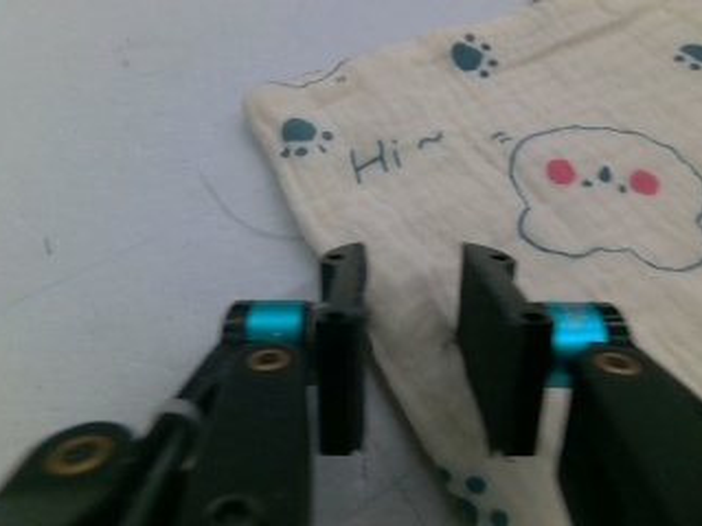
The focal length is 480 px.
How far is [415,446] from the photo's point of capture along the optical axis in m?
0.088

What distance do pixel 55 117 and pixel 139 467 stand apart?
0.418 feet

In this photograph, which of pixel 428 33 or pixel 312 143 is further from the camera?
pixel 428 33

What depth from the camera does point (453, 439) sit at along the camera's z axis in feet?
0.270

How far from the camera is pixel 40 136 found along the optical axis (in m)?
0.139

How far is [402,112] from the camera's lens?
0.466 feet

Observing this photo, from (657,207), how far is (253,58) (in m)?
0.129

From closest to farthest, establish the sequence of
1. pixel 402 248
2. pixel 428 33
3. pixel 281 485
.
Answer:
pixel 281 485 < pixel 402 248 < pixel 428 33

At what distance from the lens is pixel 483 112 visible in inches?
5.59

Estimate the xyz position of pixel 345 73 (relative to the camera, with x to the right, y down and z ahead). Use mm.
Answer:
(-2, -61, 151)

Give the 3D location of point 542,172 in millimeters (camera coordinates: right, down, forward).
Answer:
(54, -25, 130)

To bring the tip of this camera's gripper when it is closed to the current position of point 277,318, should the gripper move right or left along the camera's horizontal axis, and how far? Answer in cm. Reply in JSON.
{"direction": "left", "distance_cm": 2.6}

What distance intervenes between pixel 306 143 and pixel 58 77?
8.5 centimetres

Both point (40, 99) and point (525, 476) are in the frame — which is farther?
point (40, 99)

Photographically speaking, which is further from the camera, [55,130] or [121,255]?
[55,130]

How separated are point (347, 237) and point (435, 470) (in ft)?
0.162

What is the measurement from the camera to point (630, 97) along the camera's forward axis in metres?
0.145

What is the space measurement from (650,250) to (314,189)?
0.087 meters

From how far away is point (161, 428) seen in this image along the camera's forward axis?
6.1cm

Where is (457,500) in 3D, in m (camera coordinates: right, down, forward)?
(0.018, 0.040, 0.079)

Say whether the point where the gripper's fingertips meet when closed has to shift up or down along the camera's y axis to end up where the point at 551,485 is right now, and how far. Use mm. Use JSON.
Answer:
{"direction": "down", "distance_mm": 31}

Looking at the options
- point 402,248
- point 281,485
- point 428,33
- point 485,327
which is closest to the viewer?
point 281,485

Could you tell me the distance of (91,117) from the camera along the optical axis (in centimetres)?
14.3

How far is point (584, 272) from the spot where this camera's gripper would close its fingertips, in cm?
4.3

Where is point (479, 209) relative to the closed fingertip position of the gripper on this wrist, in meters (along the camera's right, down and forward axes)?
(0.017, -0.019, 0.003)

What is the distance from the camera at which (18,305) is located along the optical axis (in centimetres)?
11.2

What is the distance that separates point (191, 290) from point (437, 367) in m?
0.060
